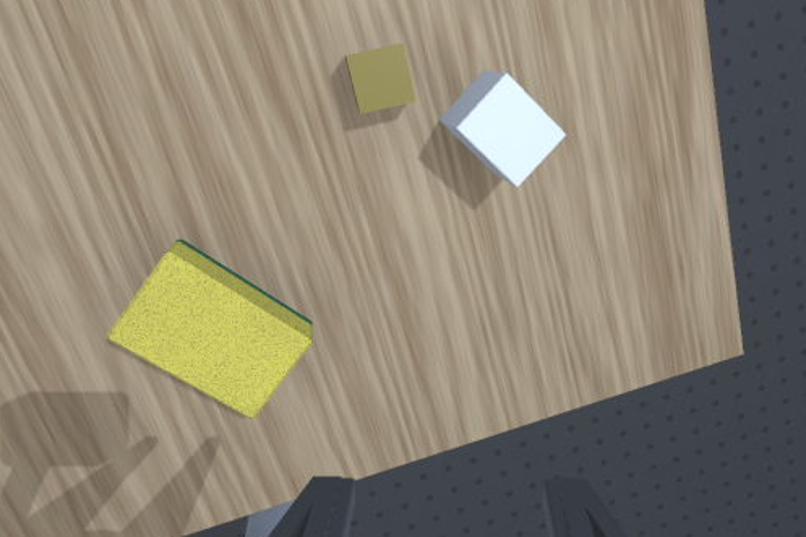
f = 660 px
The cube located at <380, 78> is positioned to the gripper's left.
The side offset from the fingertips to the sponge located at <213, 330> works out to 147 mm left.
To line the gripper up with the block located at <503, 127>, it needs to move 30 mm right.
The Euclidean distance from the gripper fingertips to the spot at <237, 88> is 361 mm.
From the fingertips, the distance to the spot at <268, 492> comes to 434 mm.
Counting only the direction the gripper points, the sponge located at <213, 330> is ahead of the jaw tips by 291 mm.
Looking down the gripper's axis, the fingertips are behind the block located at <503, 127> by 302 mm.
